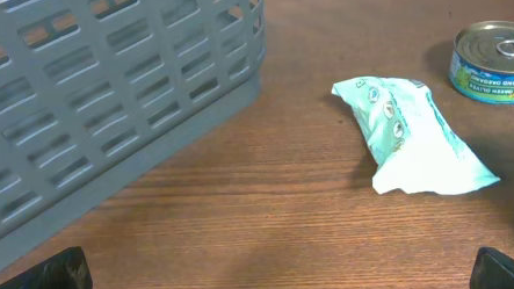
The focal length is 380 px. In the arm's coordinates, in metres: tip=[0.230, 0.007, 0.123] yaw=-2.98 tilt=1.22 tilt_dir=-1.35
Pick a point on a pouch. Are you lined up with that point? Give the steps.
Pouch: at (413, 136)
Where the gripper would land if lowered straight down: below the image
Offset right in the image ~ 0.072 m
Offset up in the image ~ 0.129 m
Image right, in the arm's axes = (cos(yaw), sin(yaw)) = (cos(-2.98), sin(-2.98)) = (-0.987, -0.161)
Image up, in the arm's axes = (-sin(yaw), cos(yaw)) = (0.161, -0.987)
Move = offset right * image right + offset up * image up = 0.072 * (-0.987, -0.161) + 0.129 * (0.161, -0.987) = (-0.050, -0.139) m
New position = tip + move = (0.230, 0.007) + (-0.050, -0.139) = (0.180, -0.132) m
Distance to move = sqrt((-0.050)**2 + (-0.139)**2) = 0.148 m
Lined up (within 0.02 m)? 0.148 >= 0.02, so no
